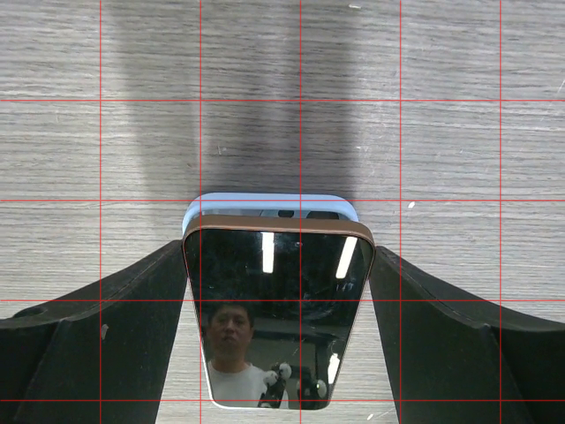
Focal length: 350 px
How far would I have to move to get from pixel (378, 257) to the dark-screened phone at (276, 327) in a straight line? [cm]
It's about 5.9 centimetres.

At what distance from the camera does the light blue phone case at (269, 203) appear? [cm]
The light blue phone case at (269, 203) sits about 15.3 centimetres away.

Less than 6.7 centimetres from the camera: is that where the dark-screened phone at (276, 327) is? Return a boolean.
False

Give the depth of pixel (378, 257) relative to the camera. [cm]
Maybe 13.2 centimetres.

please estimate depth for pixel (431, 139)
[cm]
Looks like 15.0 centimetres.

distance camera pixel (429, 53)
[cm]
About 13.2 centimetres.

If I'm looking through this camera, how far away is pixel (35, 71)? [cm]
Close to 13.3 centimetres.

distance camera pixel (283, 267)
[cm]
13.8 centimetres.

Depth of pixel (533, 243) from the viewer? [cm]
I'd estimate 18.2 centimetres.

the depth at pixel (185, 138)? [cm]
Somewhere near 14.8 centimetres.

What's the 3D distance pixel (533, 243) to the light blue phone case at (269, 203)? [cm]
Best guess: 14.3 centimetres.

